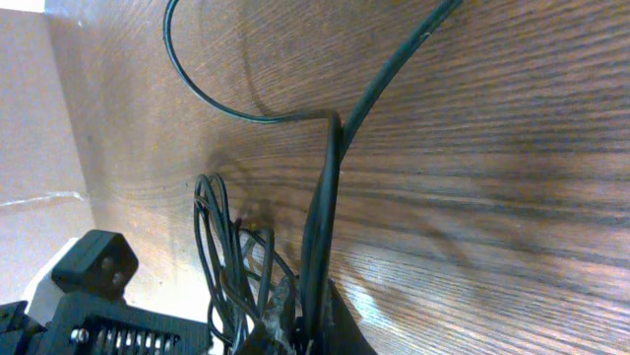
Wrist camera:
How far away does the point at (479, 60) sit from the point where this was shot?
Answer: Looks like 89 mm.
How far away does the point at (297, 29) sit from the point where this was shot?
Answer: Looks like 140 mm.
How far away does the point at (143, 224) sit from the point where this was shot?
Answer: Looks like 415 mm.
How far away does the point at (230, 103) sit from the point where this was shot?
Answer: Looks like 194 mm.
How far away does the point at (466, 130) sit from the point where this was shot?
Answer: Looks like 95 mm.
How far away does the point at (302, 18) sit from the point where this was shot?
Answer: Looks like 136 mm.
